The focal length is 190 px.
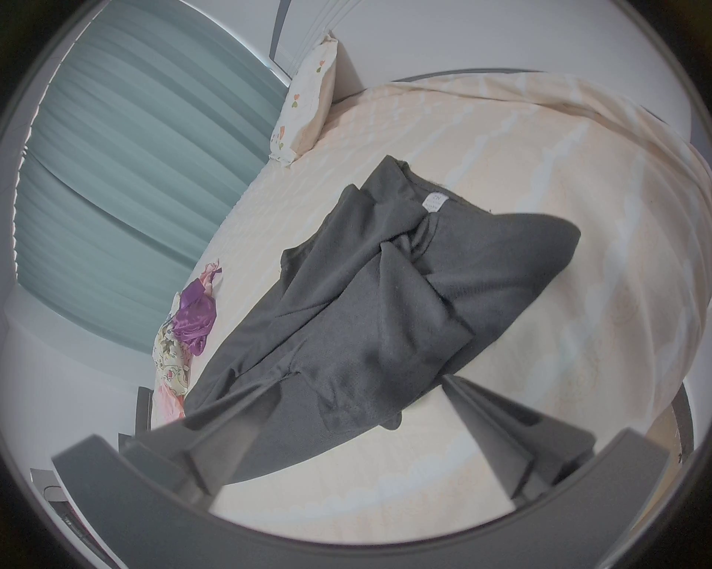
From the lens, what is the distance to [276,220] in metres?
0.38

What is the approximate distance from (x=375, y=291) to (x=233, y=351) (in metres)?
0.24

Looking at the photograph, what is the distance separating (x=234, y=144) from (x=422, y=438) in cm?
170.3

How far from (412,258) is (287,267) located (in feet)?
0.51

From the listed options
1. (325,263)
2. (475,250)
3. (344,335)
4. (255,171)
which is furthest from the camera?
(255,171)

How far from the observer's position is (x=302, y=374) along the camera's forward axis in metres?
0.15

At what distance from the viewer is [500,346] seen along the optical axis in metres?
0.09

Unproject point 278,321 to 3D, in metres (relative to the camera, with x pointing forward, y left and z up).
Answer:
(0.197, 0.082, -0.040)

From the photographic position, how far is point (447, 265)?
0.410 feet

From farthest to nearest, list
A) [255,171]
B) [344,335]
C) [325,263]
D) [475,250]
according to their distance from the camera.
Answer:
1. [255,171]
2. [325,263]
3. [344,335]
4. [475,250]

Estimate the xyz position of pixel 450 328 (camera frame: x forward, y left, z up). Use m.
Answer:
(0.102, -0.055, -0.025)

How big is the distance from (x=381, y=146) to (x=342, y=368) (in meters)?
0.32

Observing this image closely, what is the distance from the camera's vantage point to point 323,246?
198mm

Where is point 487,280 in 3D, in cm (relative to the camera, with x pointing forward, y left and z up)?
(9.6, -7.6, 0.2)

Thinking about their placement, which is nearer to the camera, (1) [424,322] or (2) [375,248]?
(1) [424,322]

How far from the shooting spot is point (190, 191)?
1.07 meters

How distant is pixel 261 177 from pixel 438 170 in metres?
0.91

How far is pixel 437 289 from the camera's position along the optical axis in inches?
4.46

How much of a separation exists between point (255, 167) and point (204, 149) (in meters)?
0.41

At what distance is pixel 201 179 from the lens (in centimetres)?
106.1

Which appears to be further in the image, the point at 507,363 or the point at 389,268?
the point at 389,268

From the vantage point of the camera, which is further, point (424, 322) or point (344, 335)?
point (344, 335)

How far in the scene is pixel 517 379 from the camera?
77 mm
